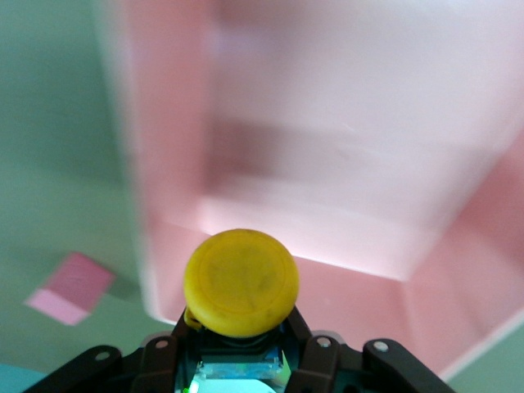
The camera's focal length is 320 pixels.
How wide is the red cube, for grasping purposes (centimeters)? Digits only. 6.7
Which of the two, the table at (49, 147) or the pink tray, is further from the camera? table
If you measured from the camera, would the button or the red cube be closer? button
